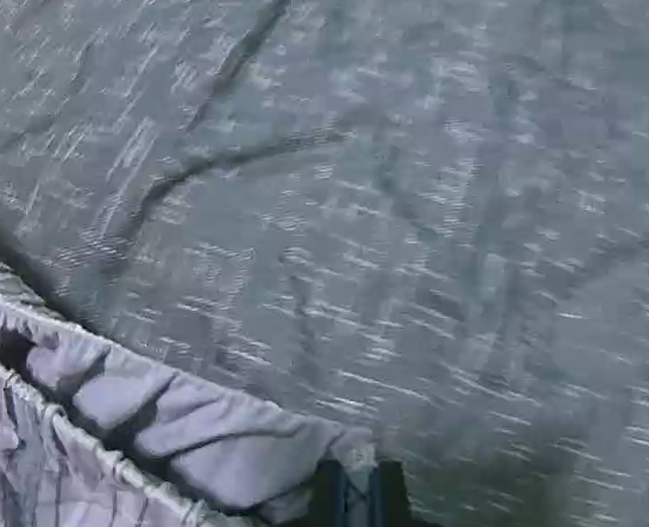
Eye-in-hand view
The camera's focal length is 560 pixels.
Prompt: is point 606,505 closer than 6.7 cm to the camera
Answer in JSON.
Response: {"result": false}

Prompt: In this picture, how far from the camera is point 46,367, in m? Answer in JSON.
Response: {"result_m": 0.140}

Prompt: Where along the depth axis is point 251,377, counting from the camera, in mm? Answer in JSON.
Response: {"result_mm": 165}

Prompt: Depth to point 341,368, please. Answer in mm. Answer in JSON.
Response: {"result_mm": 167}

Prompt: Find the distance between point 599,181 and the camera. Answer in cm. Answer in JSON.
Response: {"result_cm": 19.9}

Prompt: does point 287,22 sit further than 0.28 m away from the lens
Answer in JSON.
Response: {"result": false}

